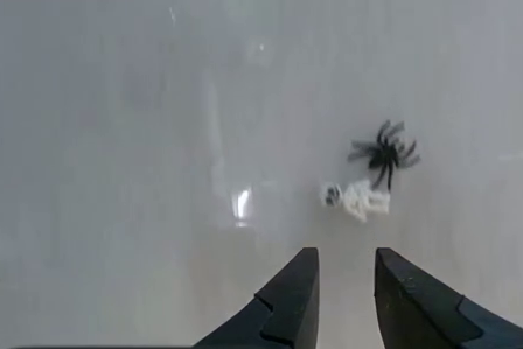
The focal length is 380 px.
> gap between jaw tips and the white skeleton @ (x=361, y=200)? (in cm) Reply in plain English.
That's about 8.0 centimeters.
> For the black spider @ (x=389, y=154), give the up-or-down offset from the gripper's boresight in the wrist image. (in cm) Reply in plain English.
A correction of 1.2 centimeters up.
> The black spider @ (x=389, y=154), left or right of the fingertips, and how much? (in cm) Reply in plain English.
About 2.5 centimeters right, I think.
